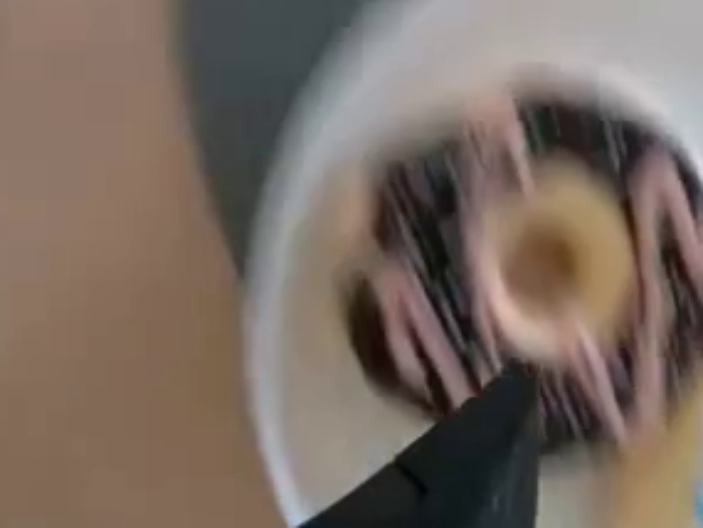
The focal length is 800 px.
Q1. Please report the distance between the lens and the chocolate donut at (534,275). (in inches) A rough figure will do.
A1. 6 inches

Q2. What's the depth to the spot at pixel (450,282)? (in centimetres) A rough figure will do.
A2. 15 centimetres

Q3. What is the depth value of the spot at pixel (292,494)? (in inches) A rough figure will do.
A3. 6 inches

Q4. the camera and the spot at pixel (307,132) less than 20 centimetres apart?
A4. yes

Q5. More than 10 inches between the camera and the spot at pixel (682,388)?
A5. no

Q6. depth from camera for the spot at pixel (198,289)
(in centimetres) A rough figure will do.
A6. 18 centimetres

